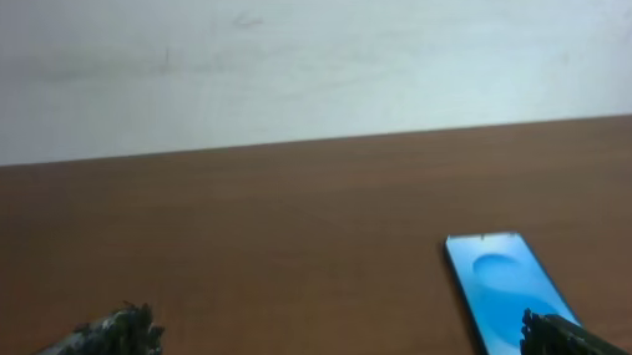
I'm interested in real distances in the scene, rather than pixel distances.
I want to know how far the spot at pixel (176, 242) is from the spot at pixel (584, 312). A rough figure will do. roughly 0.38 meters
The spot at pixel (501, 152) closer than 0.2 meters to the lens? nope
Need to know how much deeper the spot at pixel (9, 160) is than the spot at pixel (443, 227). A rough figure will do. roughly 0.21 meters
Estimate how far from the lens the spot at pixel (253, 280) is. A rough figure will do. roughly 0.37 meters
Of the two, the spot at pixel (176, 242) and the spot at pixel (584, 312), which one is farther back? the spot at pixel (176, 242)
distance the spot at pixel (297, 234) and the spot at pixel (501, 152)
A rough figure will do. roughly 0.31 meters
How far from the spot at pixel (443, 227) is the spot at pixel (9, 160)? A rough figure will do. roughly 0.61 meters
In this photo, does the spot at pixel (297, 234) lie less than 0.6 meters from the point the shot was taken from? yep
